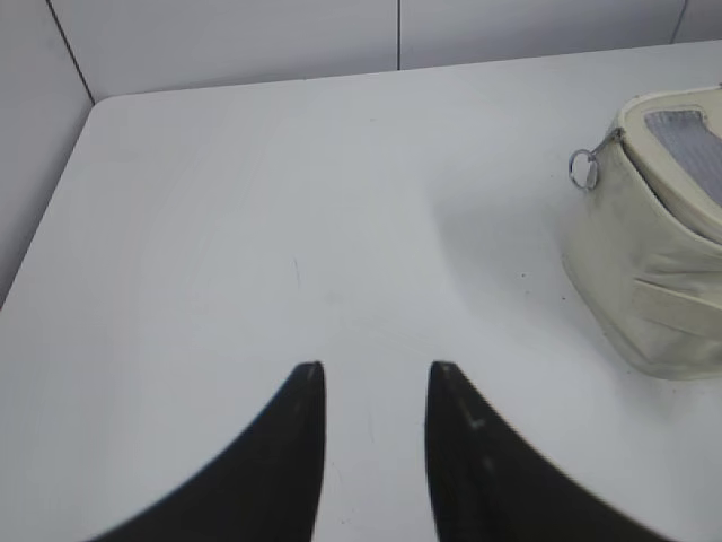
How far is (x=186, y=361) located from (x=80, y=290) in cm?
13.1

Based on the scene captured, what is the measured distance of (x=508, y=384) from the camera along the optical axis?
39.7 cm

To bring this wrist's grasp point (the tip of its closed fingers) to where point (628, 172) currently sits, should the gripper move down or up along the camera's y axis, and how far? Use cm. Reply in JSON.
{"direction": "up", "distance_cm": 8.5}

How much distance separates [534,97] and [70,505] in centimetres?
59.7

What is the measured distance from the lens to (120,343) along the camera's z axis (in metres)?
0.438

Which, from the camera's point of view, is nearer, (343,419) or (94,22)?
(343,419)

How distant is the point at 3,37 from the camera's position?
0.544m

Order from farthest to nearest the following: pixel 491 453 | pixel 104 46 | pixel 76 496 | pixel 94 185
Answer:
pixel 104 46
pixel 94 185
pixel 76 496
pixel 491 453

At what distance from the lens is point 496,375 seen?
0.402 metres

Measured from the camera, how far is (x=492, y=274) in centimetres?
46.8

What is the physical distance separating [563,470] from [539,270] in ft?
0.559

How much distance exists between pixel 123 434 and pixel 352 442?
6.21 inches

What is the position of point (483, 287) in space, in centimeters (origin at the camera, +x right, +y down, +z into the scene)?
(10.1, 2.9, 45.9)

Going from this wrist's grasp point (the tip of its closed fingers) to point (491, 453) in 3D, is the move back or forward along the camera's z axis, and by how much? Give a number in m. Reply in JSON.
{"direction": "back", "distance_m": 0.038}

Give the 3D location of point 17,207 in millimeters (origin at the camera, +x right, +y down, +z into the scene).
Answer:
(-335, -44, 547)

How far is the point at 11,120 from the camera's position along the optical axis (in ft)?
1.801

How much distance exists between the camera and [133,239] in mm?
519

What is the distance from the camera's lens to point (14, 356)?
43.4 cm

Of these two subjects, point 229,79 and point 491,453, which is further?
point 229,79

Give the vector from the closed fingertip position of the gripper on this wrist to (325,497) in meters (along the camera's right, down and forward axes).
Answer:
(-0.025, 0.117, 0.229)

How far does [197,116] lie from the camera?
0.661m

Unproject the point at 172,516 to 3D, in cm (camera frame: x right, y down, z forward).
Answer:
(-2.2, 3.1, 6.6)

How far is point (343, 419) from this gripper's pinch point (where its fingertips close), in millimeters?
276

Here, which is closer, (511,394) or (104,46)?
(511,394)

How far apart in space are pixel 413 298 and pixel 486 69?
38.6 centimetres

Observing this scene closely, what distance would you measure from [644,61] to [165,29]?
23.23 inches

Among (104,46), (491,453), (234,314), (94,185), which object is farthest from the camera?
(104,46)
